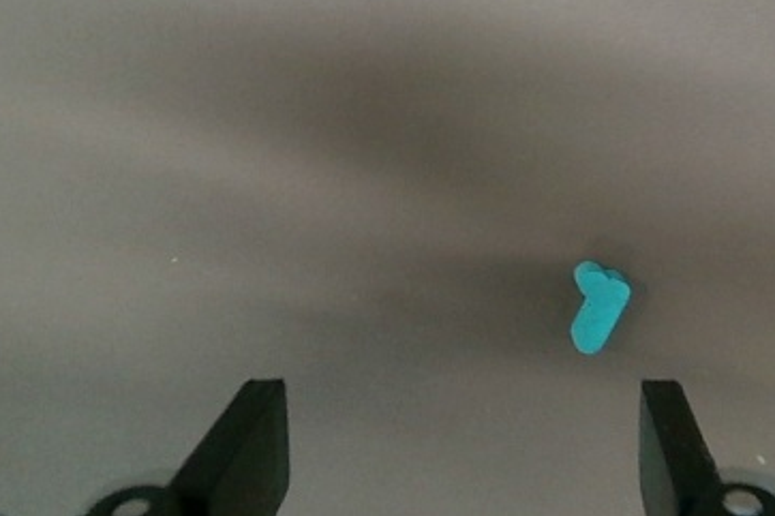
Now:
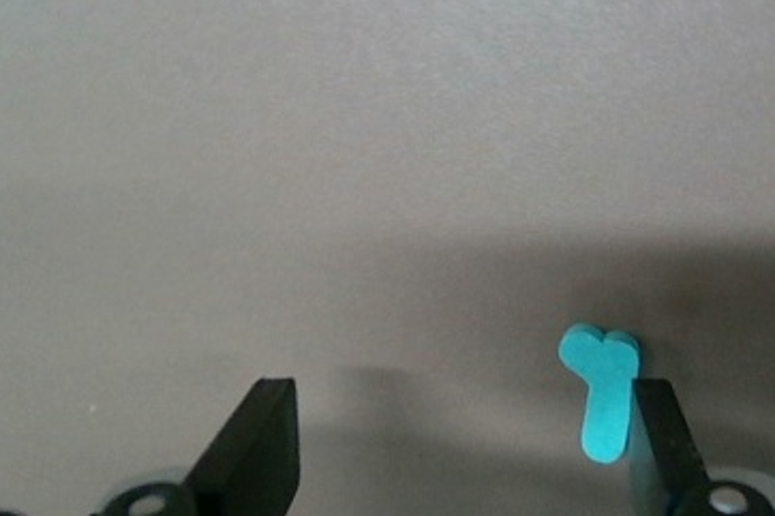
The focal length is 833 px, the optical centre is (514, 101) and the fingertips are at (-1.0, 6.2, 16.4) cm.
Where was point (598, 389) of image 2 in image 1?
[593, 305]
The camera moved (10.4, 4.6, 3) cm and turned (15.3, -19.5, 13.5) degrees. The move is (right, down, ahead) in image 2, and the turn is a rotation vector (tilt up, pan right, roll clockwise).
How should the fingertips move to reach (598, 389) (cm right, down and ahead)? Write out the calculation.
In image 1: (593, 305)
Lens distortion: small
Corrected for the turn = (593, 305) rotated by (-15.3, 19.5, -13.5) degrees = (1018, 535)
Shift in x = 1018 − 598 = 420 px
Pixels from centre = 1018 − 514 = 504 px
Depth = (focal length × move right − pixels from centre × move ahead) / shift = (833 × 10.4 − 504 × 3) / 420 = (8663.2 − 1512) / 420 = 7151.2 / 420 = 17.0 cm
Right of the camera = (x − centre x) × depth / focal length = (598 − 514) × 17.0 / 833 = 1.7 cm
Down from the camera = (y − centre y) × depth / focal length = (389 − 101) × 17.0 / 833 = 5.9 cm
From the fingertips = (right, down, depth) − fingertips = (1.7, 5.9, 17.0) − (-1.0, 6.2, 16.4) = (2.7, -0.3, 0.6) cm
Between the fingers? maybe
